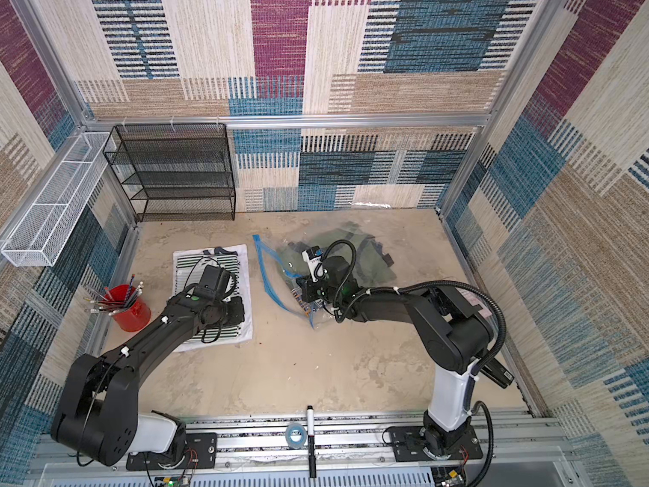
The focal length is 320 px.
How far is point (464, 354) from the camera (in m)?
0.507
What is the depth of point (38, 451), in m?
0.761
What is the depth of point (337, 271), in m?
0.763
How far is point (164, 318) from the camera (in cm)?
55.6
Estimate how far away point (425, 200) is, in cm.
123.5
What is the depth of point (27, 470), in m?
0.729
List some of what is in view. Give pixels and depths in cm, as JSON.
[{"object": "black mesh shelf rack", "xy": [165, 172], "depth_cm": 112.2}, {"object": "blue tape roll", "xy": [294, 445], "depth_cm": 75.6}, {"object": "pens in red cup", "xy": [111, 305], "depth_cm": 88.5}]
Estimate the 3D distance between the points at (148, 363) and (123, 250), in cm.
82.4
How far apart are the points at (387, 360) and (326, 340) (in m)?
0.169
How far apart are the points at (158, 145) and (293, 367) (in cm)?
79.5
